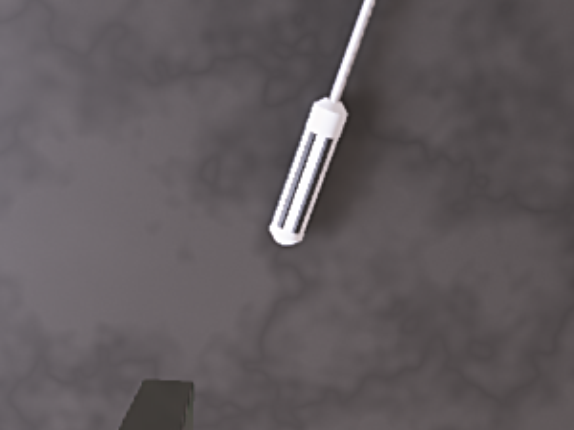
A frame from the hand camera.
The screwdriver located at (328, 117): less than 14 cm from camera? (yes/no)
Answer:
no
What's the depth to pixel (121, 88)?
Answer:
approximately 28.6 cm
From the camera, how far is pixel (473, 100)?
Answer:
approximately 29.0 cm
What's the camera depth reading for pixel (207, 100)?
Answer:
approximately 28.8 cm
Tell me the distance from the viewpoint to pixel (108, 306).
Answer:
approximately 30.7 cm
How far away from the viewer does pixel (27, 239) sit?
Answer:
approximately 29.9 cm
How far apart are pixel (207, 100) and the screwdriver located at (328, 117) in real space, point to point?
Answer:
approximately 3.7 cm
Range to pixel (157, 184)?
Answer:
approximately 29.5 cm
